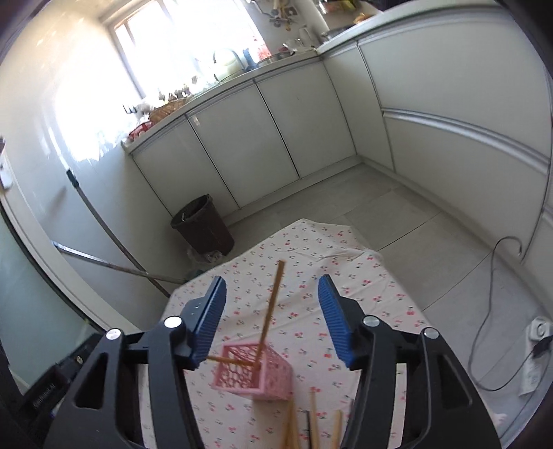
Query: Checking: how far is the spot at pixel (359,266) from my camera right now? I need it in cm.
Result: 40.6
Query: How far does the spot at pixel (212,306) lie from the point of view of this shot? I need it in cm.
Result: 9.3
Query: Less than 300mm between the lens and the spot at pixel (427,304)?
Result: No.
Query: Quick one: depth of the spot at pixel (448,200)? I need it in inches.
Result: 23.4
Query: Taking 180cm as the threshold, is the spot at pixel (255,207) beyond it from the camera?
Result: No.
